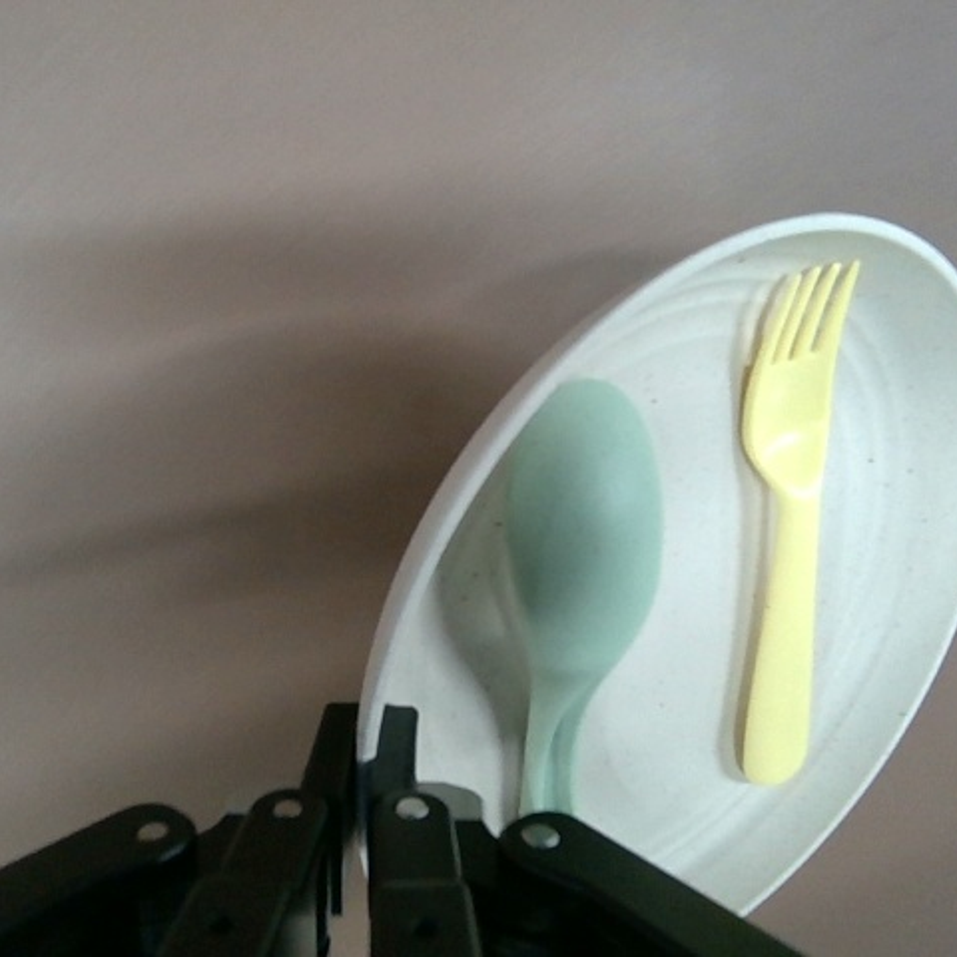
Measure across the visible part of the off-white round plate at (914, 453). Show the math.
True size ≈ 15.5 cm
Edge pixels: (576, 787), (881, 222)
Size in pixels = √((881 - 576)² + (787 - 222)²) = 642 px
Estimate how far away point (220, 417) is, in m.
0.245
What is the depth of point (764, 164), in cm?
28.1
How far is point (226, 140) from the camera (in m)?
0.224
